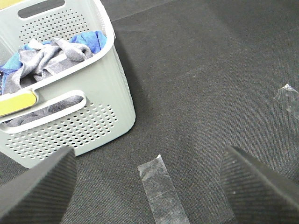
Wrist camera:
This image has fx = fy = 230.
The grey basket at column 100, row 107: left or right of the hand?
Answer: For the grey basket at column 100, row 107, it's left.
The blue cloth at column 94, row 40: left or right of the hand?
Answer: For the blue cloth at column 94, row 40, it's left.
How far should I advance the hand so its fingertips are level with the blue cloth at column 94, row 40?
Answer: 16.9 inches in the pointing direction.
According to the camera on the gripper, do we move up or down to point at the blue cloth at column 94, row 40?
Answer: Up, toward the blue cloth at column 94, row 40.
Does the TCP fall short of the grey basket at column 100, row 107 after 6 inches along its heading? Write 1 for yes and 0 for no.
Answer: 1
